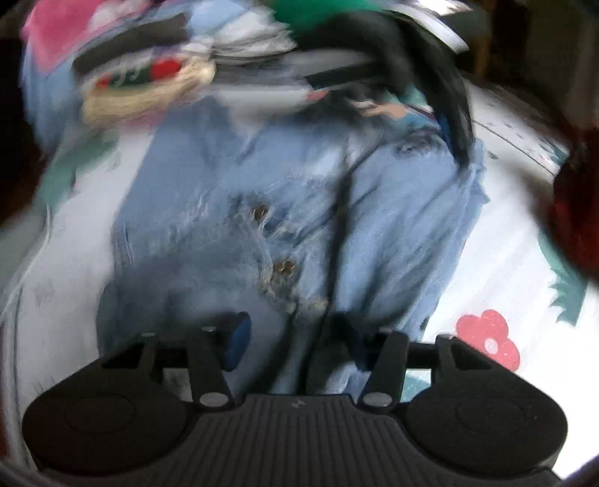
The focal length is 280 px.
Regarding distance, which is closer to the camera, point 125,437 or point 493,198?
point 125,437

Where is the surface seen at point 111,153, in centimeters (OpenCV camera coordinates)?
(-28.5, -15.6, 34.7)

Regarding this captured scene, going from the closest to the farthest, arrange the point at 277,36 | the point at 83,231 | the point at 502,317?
the point at 502,317 → the point at 83,231 → the point at 277,36

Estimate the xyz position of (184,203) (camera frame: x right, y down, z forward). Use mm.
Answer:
(-104, -46, 247)

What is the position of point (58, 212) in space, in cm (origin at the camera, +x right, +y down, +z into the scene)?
(-29.9, -5.2, 25.8)

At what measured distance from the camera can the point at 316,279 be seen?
0.183 meters

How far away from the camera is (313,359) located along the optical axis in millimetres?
149

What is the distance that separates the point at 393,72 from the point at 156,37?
43.5cm

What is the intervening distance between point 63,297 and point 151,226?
0.349 ft

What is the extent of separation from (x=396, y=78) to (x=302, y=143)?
15.5 centimetres

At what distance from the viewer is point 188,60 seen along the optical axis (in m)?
0.419

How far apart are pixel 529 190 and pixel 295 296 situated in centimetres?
33.0

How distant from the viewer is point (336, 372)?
0.132 m

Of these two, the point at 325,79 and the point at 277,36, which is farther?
the point at 277,36

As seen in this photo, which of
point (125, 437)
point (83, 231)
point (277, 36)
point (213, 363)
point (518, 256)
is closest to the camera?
point (125, 437)

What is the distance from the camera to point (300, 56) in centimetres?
17.8

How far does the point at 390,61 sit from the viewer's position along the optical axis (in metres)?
0.160

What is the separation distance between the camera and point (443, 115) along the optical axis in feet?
0.595

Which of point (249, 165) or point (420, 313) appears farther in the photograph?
point (249, 165)

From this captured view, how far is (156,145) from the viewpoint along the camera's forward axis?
34.1 centimetres

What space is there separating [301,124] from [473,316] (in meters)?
0.299

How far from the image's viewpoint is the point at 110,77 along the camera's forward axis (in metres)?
0.366

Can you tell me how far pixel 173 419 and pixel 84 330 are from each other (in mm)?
176
